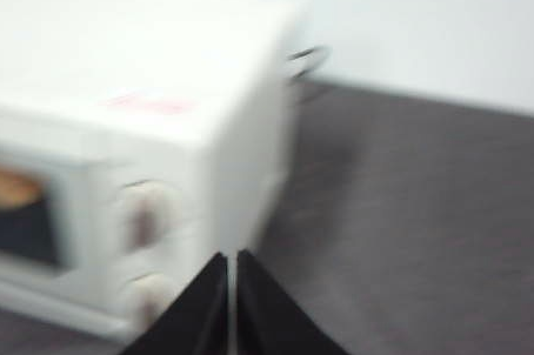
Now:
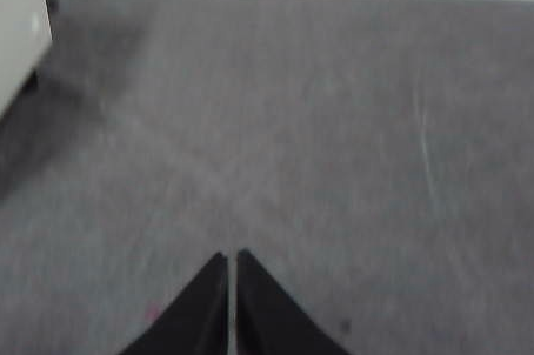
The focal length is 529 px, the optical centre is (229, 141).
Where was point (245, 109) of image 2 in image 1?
[457, 290]
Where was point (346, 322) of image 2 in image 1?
out of view
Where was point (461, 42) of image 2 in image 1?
out of view
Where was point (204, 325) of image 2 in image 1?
on the gripper
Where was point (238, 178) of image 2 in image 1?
out of view
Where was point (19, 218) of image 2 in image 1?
out of view
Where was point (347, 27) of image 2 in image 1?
out of view
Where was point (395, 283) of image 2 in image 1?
out of view
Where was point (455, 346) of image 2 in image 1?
out of view
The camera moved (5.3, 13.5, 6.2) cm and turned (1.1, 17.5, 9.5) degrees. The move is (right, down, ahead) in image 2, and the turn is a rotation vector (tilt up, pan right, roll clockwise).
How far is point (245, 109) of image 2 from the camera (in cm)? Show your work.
Match in image 1: (457, 290)
Lens distortion: small
Corrected for the turn = (457, 290) rotated by (-1.1, -17.5, -9.5) degrees = (304, 264)
Parallax in y = 264 - 109 = 155 px
Pixels from centre = 264 - 141 = 123 px
Depth = (focal length * move down - pixels from centre * move ahead) / parallax = (529 * 13.5 - 123 * 6.2) / 155 = (7141.5 - 762.6) / 155 = 6378.9 / 155 = 41.2 cm
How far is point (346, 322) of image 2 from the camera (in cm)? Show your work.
Match in image 1: out of view, so can't triangulate
Depth by eye ~ 24.9 cm
